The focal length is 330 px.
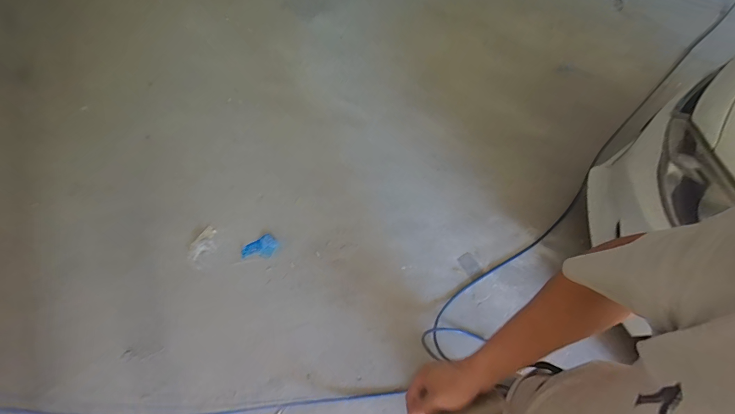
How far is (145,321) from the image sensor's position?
1441mm

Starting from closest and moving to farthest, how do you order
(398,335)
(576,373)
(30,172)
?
(576,373), (398,335), (30,172)

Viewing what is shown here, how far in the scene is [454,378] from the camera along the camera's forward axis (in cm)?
43.5

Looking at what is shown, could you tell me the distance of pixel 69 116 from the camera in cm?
189.7

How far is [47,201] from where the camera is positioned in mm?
1735

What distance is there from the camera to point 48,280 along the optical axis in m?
1.543

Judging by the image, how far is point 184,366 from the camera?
1217mm

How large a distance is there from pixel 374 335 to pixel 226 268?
2.452ft

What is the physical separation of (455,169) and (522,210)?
40.1cm

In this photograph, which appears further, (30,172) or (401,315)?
(30,172)

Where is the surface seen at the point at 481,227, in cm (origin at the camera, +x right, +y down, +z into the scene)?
(56.1, 10.2, 161.9)

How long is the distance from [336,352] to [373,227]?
56.2cm

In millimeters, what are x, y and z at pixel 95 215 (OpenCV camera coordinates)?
(-1499, 44, 1820)

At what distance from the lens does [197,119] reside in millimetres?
2122

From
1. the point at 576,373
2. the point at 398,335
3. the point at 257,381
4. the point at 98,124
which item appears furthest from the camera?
the point at 98,124

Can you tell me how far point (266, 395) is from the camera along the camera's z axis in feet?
3.945

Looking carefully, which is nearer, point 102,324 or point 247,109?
point 102,324

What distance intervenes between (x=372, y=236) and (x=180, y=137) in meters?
1.453

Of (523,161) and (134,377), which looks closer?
(134,377)

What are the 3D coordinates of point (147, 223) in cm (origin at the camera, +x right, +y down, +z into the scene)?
(-120.6, 8.9, 181.0)

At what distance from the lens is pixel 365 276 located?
4.927 ft

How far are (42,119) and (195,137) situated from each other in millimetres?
754

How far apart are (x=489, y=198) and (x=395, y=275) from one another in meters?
0.651
